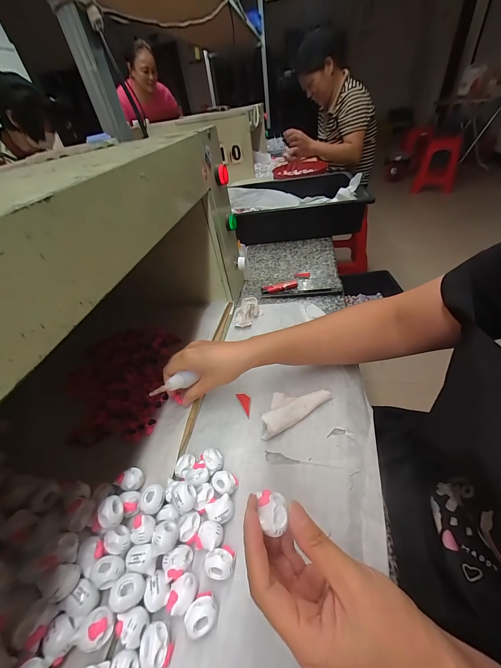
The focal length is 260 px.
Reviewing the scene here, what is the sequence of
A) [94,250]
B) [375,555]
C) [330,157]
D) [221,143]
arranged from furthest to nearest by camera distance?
[330,157] → [221,143] → [375,555] → [94,250]

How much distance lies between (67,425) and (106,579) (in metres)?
0.213

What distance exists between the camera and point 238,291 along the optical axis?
564 millimetres

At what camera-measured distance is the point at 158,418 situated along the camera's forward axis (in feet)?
1.138

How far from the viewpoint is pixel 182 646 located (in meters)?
0.201

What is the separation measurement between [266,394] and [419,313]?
0.701ft

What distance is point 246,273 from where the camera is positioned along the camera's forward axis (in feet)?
2.070

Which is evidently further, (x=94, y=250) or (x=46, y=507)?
(x=46, y=507)

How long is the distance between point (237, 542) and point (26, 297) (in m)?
0.261

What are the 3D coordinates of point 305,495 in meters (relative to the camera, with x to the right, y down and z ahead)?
(0.056, 0.163, 0.265)

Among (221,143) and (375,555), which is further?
(221,143)

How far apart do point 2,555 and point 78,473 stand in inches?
3.63

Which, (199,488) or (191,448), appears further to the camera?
(191,448)

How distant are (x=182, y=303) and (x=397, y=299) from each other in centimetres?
37.3

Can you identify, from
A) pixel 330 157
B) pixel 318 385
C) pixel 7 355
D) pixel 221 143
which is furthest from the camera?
pixel 330 157

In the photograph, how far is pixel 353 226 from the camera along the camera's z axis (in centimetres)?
74.7

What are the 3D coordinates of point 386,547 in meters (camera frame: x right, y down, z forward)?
(0.119, 0.187, 0.229)

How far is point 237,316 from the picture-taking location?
0.492 meters

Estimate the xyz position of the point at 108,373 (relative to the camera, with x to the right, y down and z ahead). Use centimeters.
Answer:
(-21.9, 6.1, 41.0)

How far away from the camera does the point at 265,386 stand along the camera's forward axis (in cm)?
37.3

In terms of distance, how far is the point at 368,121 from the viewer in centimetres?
177.9

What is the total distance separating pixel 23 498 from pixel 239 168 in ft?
4.682

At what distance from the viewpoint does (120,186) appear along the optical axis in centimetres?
21.3
